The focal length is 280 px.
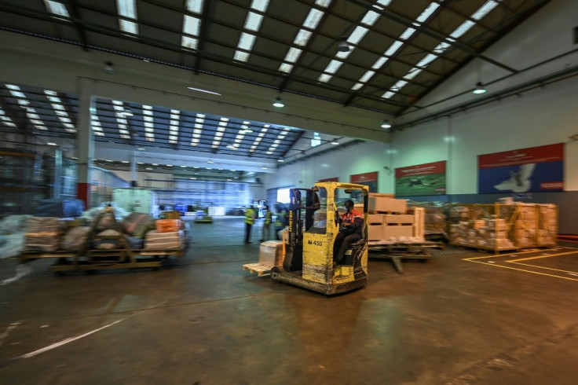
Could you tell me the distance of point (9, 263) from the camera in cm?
722

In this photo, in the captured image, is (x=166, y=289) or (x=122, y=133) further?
(x=122, y=133)

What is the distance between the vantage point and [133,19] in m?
10.6

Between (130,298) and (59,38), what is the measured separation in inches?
501

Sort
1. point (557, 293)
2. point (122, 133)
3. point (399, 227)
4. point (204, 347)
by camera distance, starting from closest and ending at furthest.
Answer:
point (204, 347)
point (557, 293)
point (399, 227)
point (122, 133)

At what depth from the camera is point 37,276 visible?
20.1 ft

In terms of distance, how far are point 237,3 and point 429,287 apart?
11247 millimetres

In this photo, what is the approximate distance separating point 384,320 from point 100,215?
19.8ft

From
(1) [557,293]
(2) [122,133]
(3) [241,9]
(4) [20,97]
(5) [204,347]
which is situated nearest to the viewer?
(5) [204,347]

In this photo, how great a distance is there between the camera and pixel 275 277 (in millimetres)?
5801

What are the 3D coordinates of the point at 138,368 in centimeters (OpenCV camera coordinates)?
(-142, 166, 267)

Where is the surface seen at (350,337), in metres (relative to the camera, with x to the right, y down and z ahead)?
(0.74, 1.73, 3.38)

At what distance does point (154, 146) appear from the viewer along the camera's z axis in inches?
1023

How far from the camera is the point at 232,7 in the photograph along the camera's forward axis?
1074cm

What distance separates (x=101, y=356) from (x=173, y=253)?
4.01 metres

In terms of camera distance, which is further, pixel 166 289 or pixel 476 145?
pixel 476 145

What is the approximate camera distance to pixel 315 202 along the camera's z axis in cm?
602

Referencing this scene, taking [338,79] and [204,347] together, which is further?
[338,79]

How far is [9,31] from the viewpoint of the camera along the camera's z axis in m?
11.1

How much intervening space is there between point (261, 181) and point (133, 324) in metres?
36.2

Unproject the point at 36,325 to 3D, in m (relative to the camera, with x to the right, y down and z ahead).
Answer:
(-3.19, 1.68, 3.58)

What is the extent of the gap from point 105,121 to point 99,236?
1810 cm

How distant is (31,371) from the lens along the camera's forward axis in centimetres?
260
